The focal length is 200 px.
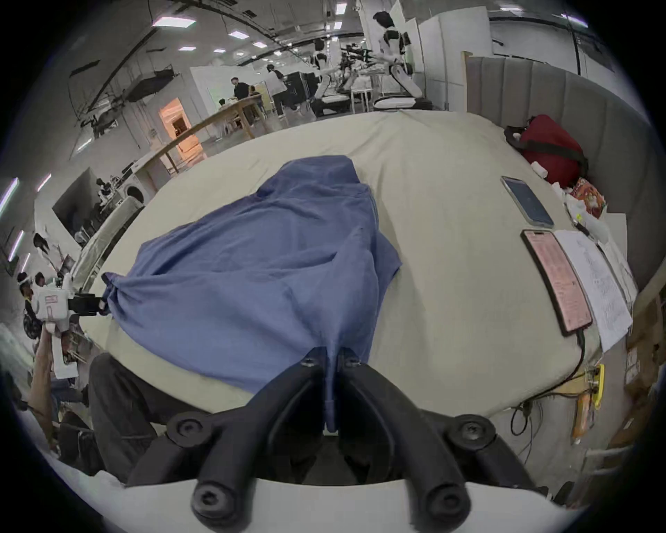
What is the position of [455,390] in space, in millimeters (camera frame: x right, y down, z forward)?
(109, 109, 130)

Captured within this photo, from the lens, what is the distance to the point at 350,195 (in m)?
0.300

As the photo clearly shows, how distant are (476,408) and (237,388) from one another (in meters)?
0.226

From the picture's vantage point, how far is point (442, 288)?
193 millimetres

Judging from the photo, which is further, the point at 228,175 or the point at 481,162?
the point at 228,175

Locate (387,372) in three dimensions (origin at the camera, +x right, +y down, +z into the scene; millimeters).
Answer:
(50, 96, 158)

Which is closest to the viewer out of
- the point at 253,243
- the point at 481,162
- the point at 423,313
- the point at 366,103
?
the point at 423,313

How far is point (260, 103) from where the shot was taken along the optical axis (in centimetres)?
451.9

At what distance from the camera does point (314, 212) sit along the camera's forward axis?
11.09 inches

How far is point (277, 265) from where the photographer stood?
0.775 feet

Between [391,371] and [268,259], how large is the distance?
197mm

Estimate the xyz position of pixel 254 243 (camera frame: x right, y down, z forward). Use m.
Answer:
(-0.118, -0.035, 0.279)

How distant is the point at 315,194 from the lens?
319mm

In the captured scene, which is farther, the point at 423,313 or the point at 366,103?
the point at 366,103

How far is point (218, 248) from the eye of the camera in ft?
0.968

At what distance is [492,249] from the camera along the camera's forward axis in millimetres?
204

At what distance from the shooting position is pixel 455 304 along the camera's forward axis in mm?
178

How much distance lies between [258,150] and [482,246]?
823mm

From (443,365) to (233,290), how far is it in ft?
0.798

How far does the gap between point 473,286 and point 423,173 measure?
250 mm

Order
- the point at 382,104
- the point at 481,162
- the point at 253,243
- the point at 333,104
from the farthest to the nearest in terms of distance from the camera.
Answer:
the point at 333,104 → the point at 382,104 → the point at 481,162 → the point at 253,243

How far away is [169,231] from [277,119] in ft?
18.447

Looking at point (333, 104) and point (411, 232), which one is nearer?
point (411, 232)
